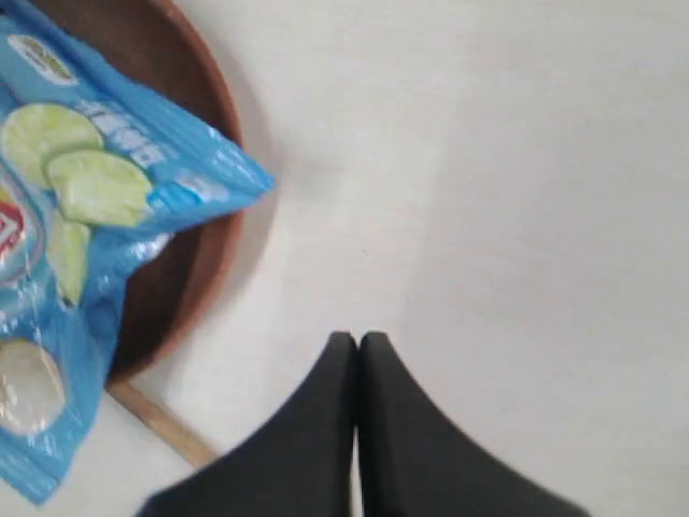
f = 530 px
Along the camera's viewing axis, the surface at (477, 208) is 174mm out.
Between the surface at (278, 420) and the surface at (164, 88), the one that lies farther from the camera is the surface at (164, 88).
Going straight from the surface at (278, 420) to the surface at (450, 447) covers 25mm.
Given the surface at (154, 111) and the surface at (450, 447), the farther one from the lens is the surface at (154, 111).
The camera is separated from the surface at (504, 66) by 166mm.
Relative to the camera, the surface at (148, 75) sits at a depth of 166mm.
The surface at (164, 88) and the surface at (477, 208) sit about 106mm from each other.
